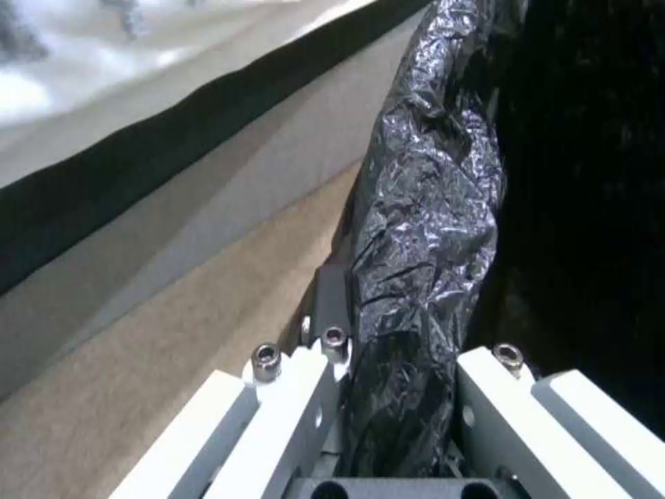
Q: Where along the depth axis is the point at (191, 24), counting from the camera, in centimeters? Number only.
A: 21.8
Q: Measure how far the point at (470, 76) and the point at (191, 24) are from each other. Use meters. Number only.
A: 0.177
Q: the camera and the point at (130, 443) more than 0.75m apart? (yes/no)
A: no
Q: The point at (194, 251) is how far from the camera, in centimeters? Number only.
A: 50.0
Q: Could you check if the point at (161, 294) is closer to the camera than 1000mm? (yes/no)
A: yes
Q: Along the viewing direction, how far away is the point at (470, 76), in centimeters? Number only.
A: 14.3
